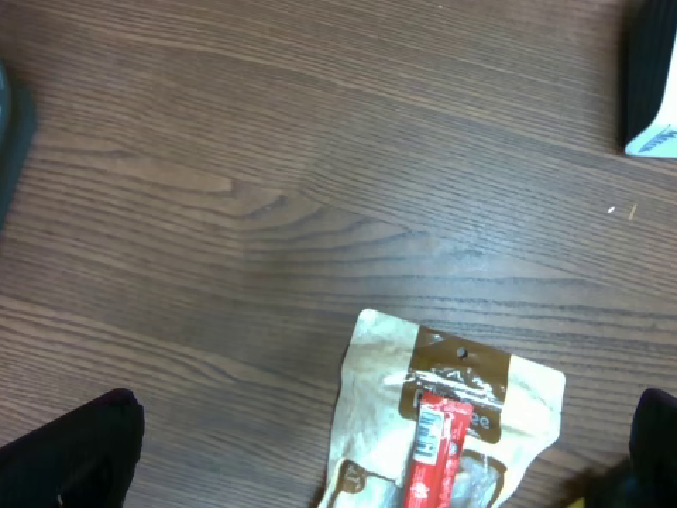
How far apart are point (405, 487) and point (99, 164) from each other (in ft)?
1.02

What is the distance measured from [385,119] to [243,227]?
0.428ft

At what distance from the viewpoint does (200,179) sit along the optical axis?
34.3 centimetres

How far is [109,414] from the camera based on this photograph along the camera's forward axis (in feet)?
0.28

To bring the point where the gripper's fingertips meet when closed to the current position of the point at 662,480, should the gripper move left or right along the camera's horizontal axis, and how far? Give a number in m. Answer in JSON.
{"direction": "right", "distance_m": 0.049}

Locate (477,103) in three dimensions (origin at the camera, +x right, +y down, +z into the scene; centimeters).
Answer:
(10.3, -11.1, 33.0)

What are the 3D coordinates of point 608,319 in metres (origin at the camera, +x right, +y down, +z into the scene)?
(0.198, 0.048, 0.317)

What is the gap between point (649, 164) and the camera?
0.32 m

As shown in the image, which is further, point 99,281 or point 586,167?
point 99,281

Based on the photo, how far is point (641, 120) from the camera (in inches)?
11.43

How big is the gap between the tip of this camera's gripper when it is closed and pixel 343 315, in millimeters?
236

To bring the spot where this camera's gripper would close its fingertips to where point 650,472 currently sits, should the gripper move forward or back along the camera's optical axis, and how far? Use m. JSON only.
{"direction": "back", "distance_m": 0.018}

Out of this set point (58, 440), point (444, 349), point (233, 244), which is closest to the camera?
point (58, 440)

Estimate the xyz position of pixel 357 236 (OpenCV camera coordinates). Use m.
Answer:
(0.015, -0.013, 0.333)

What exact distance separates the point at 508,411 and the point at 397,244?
138 millimetres

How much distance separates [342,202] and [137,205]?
0.15 m

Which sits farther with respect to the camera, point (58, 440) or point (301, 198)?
point (301, 198)

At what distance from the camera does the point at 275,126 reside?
34.1 centimetres

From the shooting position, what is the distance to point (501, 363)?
0.32 m

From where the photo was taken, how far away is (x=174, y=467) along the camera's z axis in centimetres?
33.6

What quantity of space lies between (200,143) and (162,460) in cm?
23.0

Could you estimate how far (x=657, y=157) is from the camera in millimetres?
318

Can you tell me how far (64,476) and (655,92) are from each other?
0.34 meters

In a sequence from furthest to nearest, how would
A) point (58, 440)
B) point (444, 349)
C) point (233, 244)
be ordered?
point (233, 244)
point (444, 349)
point (58, 440)

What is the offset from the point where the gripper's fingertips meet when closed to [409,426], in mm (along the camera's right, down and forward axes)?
(39, 79, 201)

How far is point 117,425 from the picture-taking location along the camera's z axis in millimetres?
89

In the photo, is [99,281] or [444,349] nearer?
[444,349]
